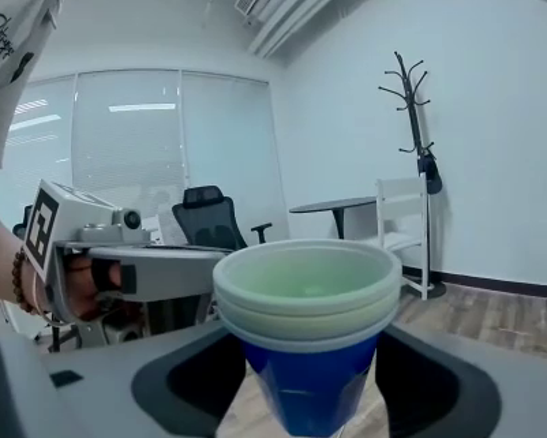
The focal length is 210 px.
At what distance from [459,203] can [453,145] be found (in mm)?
421

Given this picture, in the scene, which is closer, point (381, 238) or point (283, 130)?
point (381, 238)

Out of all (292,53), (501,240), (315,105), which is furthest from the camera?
(292,53)

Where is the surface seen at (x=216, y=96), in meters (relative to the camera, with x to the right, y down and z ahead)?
(-0.677, -1.364, 2.128)

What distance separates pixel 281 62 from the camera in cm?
249.3

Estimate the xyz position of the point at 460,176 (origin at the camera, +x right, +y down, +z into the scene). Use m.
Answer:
(1.262, -0.300, 1.045)

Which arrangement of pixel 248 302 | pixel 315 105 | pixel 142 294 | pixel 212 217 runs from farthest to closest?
pixel 315 105
pixel 212 217
pixel 142 294
pixel 248 302

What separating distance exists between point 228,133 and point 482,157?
2.34 meters

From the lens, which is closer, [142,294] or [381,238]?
[142,294]

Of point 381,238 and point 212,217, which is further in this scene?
point 212,217

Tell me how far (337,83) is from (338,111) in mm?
297

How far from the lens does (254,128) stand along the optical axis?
7.794ft

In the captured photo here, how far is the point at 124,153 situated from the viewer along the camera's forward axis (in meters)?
1.72

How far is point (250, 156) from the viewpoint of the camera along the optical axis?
2370 millimetres

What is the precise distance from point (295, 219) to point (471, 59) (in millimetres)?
2471

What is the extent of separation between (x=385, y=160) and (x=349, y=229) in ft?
2.60

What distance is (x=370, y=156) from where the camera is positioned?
164.9cm

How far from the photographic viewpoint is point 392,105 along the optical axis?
4.489 feet

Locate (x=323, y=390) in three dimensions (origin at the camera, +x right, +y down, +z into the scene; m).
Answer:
(0.019, 0.076, 0.073)

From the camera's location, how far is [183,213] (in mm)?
1696

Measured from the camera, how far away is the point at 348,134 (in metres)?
1.81

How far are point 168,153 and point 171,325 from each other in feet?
6.96

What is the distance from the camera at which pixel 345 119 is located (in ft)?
5.89
